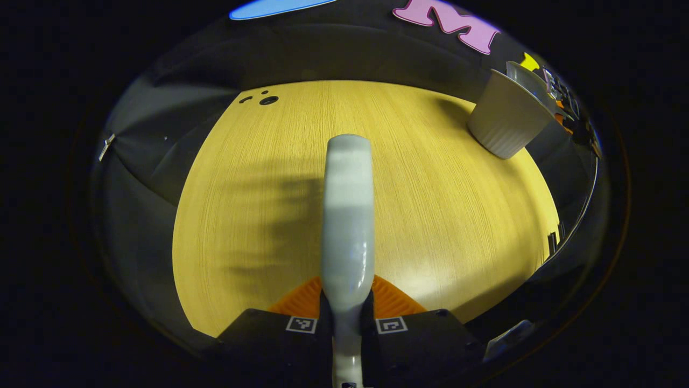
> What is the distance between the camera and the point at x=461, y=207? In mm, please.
approximately 252 millimetres
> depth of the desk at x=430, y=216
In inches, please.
approximately 9.6 inches
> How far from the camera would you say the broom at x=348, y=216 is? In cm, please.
approximately 11.4 centimetres
